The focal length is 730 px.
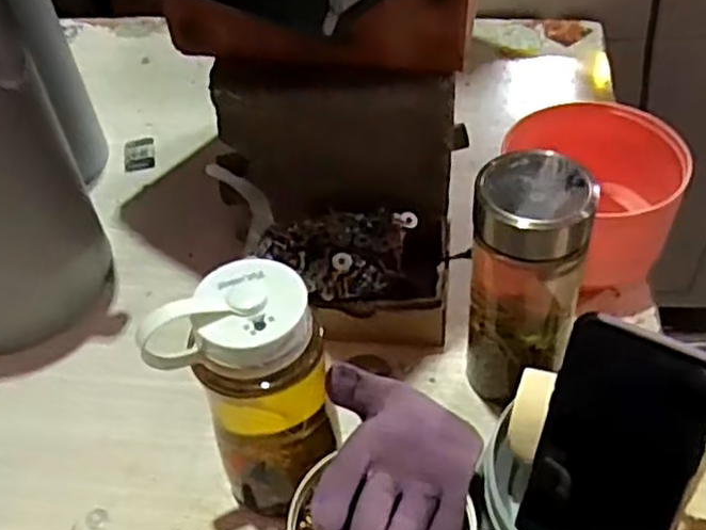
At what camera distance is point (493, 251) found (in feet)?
1.54

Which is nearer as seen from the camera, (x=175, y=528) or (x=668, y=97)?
(x=175, y=528)

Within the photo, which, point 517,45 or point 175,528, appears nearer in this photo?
point 175,528

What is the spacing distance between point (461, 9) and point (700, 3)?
570 millimetres

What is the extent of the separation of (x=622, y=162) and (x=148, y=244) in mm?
445

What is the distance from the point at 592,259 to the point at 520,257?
176 millimetres

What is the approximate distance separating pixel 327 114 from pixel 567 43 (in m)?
0.47

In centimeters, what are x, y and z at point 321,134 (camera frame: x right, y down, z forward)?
(-2.5, -10.3, 58.2)

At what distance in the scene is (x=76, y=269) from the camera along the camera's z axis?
2.091 feet

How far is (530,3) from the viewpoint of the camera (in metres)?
0.93

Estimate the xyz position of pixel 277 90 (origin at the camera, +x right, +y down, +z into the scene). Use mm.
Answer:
(-57, -133, 556)

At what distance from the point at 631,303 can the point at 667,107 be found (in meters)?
0.51

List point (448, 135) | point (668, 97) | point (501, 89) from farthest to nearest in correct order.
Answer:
1. point (668, 97)
2. point (501, 89)
3. point (448, 135)

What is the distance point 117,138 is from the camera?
0.82m

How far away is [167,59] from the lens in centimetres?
93.1

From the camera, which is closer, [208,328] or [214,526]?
[208,328]

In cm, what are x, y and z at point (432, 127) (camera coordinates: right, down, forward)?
(6.2, -10.7, 57.0)

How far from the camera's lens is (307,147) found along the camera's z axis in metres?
0.59

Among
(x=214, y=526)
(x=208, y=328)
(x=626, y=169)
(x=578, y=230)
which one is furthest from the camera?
(x=626, y=169)

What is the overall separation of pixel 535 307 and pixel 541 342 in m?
0.04

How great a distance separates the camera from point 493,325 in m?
0.52

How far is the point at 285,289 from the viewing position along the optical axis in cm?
41.4

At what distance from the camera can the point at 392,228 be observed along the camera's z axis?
0.58 meters
